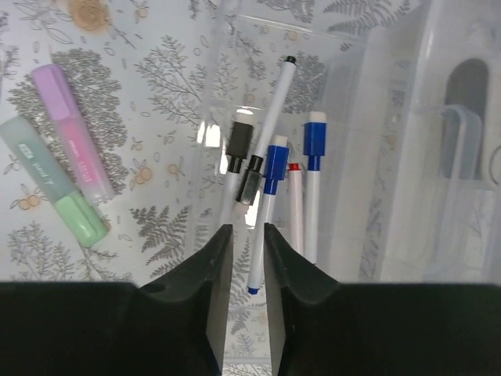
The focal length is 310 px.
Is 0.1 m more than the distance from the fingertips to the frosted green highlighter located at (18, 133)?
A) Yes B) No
B)

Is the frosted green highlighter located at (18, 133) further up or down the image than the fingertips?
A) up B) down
A)

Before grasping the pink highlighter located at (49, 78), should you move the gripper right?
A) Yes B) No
B)

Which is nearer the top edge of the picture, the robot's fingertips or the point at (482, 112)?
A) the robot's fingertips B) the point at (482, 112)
B)

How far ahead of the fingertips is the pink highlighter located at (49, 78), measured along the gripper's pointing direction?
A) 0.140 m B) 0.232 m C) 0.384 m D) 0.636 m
A)

